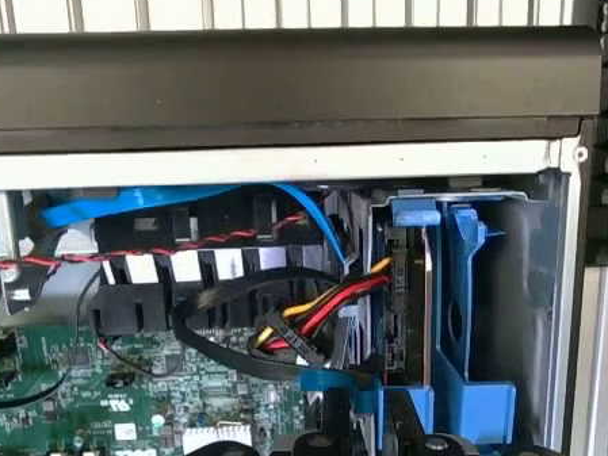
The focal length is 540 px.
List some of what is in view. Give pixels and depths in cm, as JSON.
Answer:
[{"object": "disk", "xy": [398, 311], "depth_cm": 19.5}]

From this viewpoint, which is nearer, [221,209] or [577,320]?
[577,320]

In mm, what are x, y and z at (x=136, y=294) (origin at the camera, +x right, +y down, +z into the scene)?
(-81, 32, 259)

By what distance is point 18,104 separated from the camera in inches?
6.70

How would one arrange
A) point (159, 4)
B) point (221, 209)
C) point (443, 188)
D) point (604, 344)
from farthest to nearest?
point (604, 344) > point (159, 4) > point (221, 209) > point (443, 188)

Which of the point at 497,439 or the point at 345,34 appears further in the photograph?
the point at 497,439

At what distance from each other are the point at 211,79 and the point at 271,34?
2.4cm

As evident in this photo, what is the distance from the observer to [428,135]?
0.18 m

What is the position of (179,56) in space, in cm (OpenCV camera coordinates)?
(-3.9, -5.4, 17.1)

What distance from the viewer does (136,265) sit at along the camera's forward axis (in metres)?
0.25

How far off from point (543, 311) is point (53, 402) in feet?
1.00

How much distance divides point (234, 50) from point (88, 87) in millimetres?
47

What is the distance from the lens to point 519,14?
34.0cm

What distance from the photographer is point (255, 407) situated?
353 millimetres

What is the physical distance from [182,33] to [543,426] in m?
0.20

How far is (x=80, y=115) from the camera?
0.17m

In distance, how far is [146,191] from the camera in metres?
0.18

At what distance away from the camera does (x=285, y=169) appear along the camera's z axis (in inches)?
6.92
